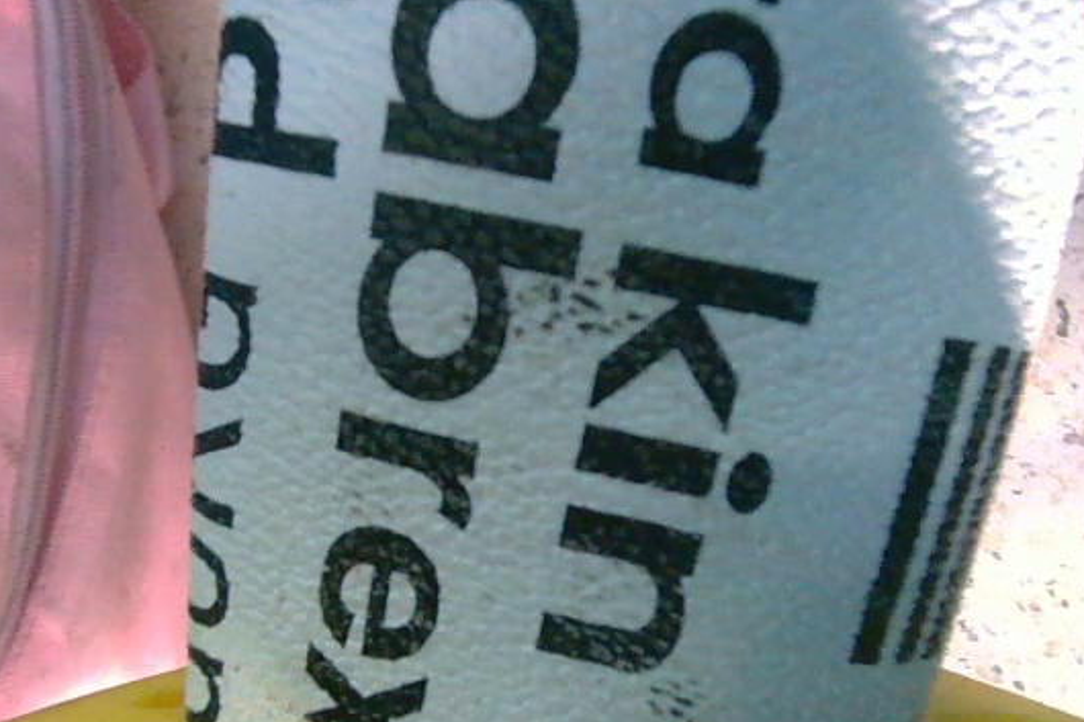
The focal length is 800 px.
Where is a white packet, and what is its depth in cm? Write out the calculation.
Pixel: (626, 305)
Endpoints: (201, 386), (1023, 386)
Size in the image = 1023 − 201 = 822 px
Real size ≈ 5.7 cm
Distance = focal length × real size ÷ size in the image = 800 × 5.7 ÷ 822 = 5.5 cm
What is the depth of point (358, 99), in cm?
5.3
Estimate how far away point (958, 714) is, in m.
0.070
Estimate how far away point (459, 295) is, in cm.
5.4
